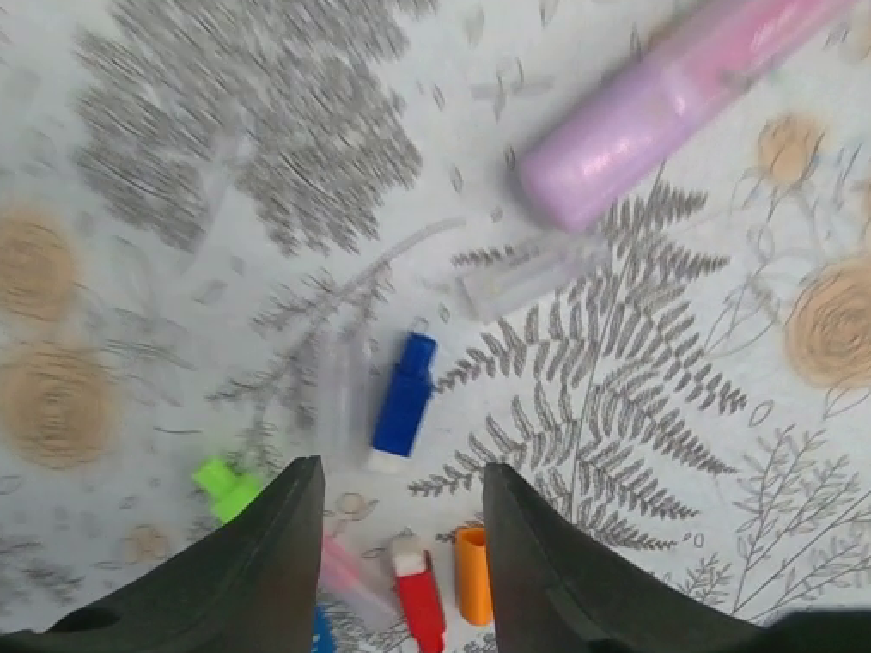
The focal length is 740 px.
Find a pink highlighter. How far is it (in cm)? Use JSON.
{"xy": [629, 128], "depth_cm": 18.1}
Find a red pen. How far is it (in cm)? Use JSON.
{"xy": [406, 549], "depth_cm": 22.8}
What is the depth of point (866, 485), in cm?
23.6
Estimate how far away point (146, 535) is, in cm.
23.1
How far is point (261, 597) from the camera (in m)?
0.084
